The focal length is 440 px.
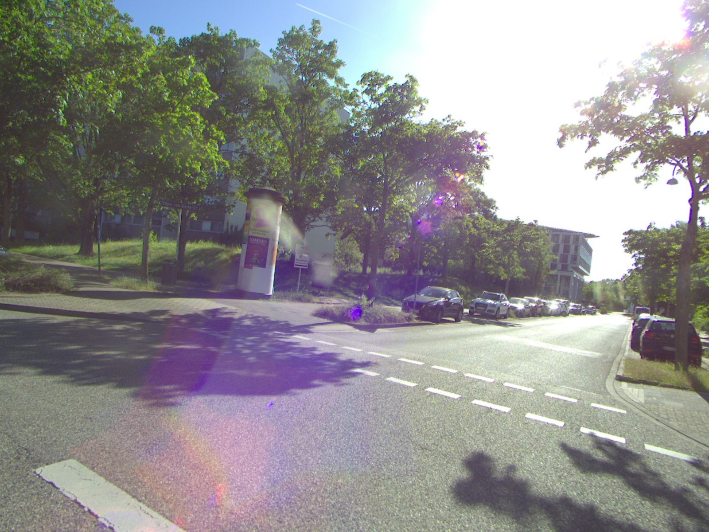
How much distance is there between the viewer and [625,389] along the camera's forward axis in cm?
861

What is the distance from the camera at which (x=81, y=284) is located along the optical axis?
1405cm

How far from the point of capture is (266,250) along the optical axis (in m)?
17.0

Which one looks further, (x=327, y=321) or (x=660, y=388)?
(x=327, y=321)

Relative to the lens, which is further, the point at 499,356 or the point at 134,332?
the point at 499,356

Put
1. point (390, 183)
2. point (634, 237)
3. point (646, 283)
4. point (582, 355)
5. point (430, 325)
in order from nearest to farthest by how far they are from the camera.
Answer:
point (582, 355) < point (390, 183) < point (430, 325) < point (646, 283) < point (634, 237)

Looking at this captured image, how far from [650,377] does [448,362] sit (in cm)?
477

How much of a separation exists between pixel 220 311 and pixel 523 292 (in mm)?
57558

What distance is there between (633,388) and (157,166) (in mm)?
14193

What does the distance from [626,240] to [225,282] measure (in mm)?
25285

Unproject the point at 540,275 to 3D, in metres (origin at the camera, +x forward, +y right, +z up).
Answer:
(70.46, 30.59, -1.56)

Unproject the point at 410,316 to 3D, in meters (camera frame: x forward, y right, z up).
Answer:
(17.53, 2.26, -1.98)

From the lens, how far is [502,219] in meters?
48.0

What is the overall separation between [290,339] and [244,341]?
1.28 meters

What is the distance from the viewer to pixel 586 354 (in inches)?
568

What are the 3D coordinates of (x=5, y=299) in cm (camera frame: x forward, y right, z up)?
(989, -758, -70)

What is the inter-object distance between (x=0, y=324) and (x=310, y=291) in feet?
51.3

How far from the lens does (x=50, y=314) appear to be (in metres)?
9.22

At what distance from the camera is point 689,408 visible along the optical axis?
23.8 feet

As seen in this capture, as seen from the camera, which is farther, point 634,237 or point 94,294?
point 634,237

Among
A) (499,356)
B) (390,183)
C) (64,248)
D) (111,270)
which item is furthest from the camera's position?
(64,248)

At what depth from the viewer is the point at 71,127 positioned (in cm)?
1167

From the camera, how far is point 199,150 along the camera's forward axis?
527 inches
